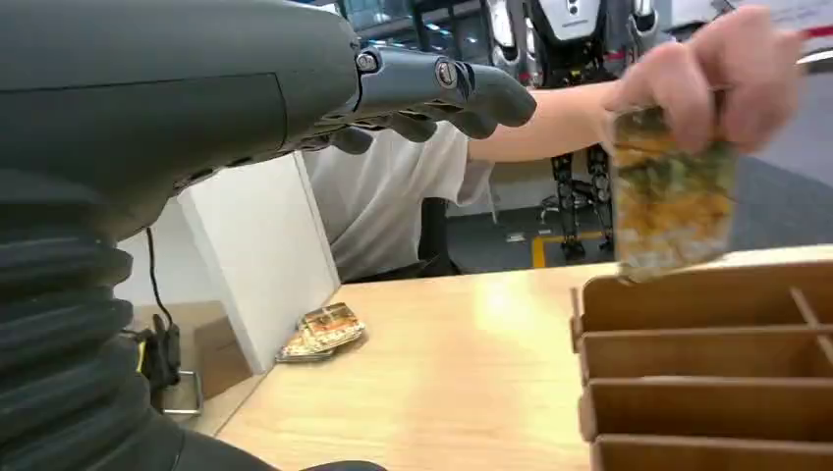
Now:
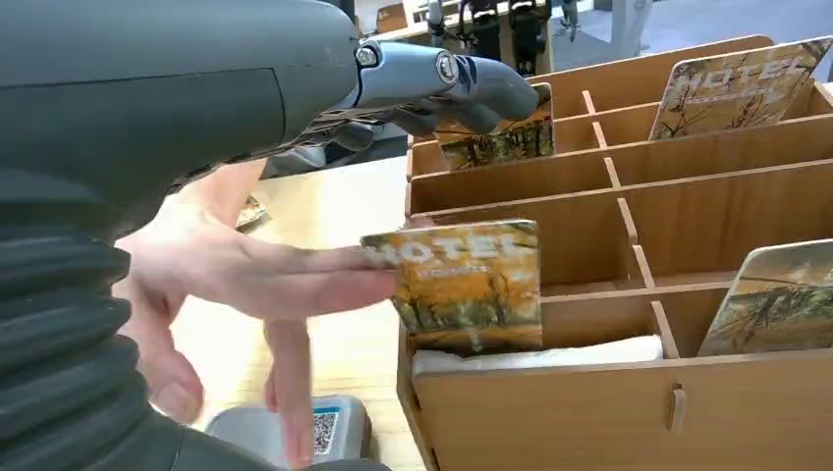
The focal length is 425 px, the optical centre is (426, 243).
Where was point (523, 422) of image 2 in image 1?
out of view
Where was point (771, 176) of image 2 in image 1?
out of view
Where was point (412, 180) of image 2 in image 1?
[585, 386]
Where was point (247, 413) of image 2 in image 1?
out of view
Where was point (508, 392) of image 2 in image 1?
out of view
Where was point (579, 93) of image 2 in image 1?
[779, 292]
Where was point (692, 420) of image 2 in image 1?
out of view
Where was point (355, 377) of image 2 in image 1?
out of view
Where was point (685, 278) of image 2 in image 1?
out of view
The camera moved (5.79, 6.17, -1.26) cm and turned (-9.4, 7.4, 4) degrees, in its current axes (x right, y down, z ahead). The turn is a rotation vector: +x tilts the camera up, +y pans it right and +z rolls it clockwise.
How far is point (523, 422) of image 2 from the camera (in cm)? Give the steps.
Match in image 1: out of view, so can't triangulate
Depth by eye ≈ 16.8 cm
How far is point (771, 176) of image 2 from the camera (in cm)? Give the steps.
Match in image 1: out of view, so can't triangulate
Depth by eye ≈ 17.6 cm
